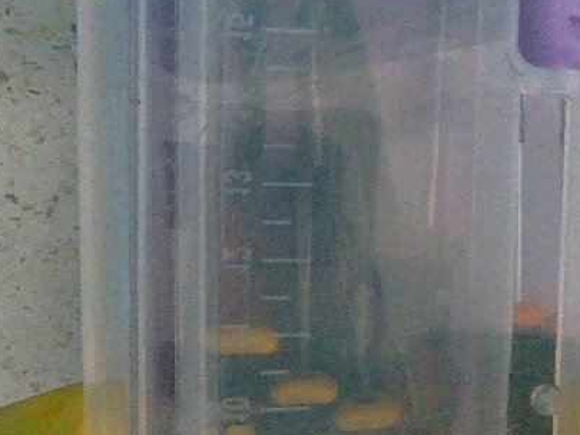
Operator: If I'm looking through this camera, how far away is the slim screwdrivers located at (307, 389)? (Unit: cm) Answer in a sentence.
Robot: From where the picture was taken, the slim screwdrivers located at (307, 389) is about 9.2 cm away.
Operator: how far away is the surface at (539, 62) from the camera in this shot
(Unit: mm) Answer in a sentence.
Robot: Measured from the camera, the surface at (539, 62) is 102 mm away.
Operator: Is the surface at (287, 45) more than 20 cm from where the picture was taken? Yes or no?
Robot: no
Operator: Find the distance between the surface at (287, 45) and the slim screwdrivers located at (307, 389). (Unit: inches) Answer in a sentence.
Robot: The distance from the surface at (287, 45) to the slim screwdrivers located at (307, 389) is 2.3 in.
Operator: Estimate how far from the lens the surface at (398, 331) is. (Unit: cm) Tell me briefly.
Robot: The surface at (398, 331) is at a depth of 9.4 cm.
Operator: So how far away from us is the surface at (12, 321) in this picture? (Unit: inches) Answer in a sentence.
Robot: In camera coordinates, the surface at (12, 321) has a depth of 7.2 in.
